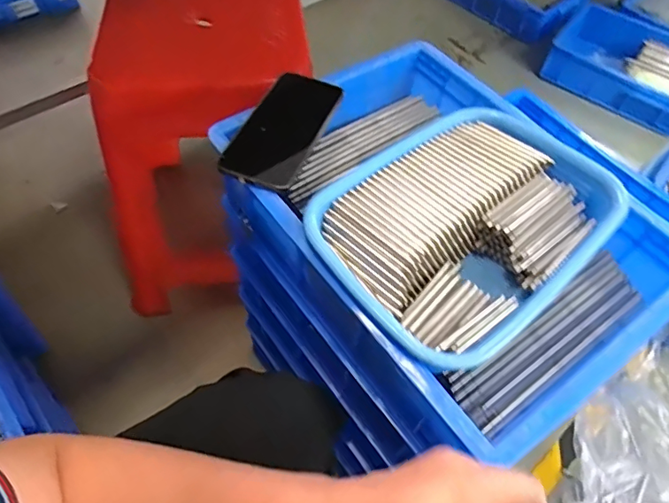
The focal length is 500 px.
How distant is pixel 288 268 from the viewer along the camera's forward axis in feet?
1.723

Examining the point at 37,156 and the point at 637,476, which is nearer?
the point at 637,476

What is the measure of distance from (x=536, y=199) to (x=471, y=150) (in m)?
0.085

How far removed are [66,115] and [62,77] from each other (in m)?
0.374

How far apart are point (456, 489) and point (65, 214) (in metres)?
1.041

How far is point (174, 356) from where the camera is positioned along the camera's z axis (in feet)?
2.965

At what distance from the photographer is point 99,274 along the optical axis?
1.020m

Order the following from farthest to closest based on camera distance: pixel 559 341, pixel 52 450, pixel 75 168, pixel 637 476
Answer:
1. pixel 75 168
2. pixel 637 476
3. pixel 559 341
4. pixel 52 450

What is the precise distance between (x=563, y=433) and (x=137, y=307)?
79.5 centimetres

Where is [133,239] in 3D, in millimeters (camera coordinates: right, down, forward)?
(-327, -19, 811)

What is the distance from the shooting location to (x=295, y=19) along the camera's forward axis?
0.695 meters

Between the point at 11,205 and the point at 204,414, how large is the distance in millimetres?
948

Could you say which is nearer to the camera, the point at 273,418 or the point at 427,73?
the point at 273,418

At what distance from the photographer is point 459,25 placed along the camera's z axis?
1570 millimetres

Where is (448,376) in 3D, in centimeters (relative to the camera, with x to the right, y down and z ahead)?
(10.0, 11.0, 43.8)

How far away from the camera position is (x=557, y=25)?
4.920ft

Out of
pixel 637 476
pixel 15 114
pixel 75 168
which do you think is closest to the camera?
pixel 637 476

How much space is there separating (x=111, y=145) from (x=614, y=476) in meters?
0.924

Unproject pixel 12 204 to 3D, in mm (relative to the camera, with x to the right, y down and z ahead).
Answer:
(-711, -105, 1103)

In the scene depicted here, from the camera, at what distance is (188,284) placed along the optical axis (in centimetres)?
93.0

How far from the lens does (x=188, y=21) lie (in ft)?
2.149

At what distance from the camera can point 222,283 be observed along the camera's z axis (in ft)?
3.058

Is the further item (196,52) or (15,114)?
(15,114)
